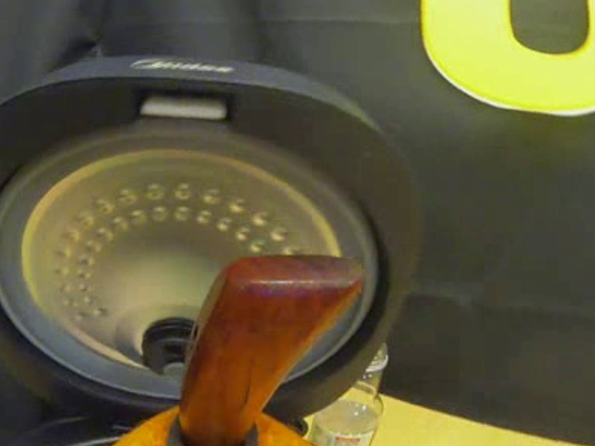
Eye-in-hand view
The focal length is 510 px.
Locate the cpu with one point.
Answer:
I can't tell, because I don't see any cpu.
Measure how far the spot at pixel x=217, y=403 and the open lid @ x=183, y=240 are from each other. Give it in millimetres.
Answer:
It comes to 138 mm.
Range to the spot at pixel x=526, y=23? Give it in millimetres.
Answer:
The spot at pixel x=526, y=23 sits about 562 mm away.
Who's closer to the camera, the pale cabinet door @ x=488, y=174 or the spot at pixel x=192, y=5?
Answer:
I can't see the pale cabinet door here.
